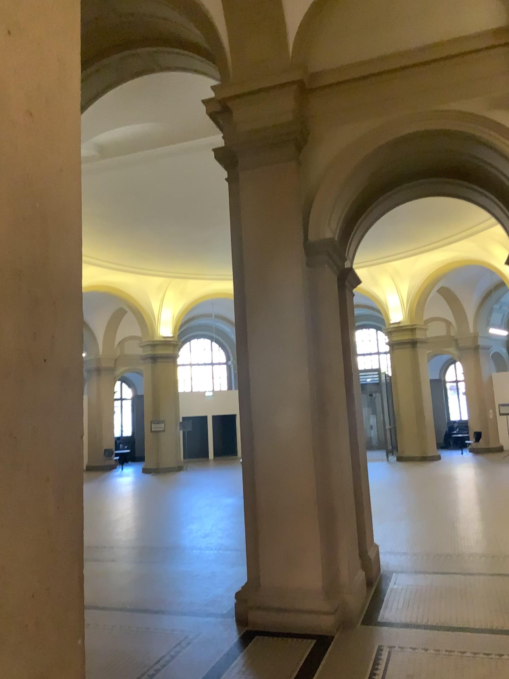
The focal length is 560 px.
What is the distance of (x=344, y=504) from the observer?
4801 millimetres

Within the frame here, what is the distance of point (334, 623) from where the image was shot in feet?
14.3

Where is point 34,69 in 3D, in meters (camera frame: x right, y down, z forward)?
(-0.55, -0.66, 1.42)

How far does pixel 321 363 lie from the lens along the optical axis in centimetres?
484

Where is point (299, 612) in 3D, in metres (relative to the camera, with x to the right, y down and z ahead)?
(0.36, 2.20, 4.42)

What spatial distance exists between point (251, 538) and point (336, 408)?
4.26 feet

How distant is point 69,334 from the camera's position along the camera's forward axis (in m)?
1.44

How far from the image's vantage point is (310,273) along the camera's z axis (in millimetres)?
4945

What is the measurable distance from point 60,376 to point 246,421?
140 inches

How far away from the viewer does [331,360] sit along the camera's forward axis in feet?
16.0

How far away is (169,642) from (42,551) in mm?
3520

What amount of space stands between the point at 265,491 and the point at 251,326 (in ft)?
4.62

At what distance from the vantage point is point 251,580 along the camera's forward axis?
4.66 meters

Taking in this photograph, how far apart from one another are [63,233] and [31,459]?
58 cm

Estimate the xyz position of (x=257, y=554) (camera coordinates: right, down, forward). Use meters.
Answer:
(0.03, 1.84, 4.68)

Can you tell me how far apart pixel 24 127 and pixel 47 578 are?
1063mm

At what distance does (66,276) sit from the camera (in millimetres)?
1461

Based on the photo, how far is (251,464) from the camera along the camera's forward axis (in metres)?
4.82
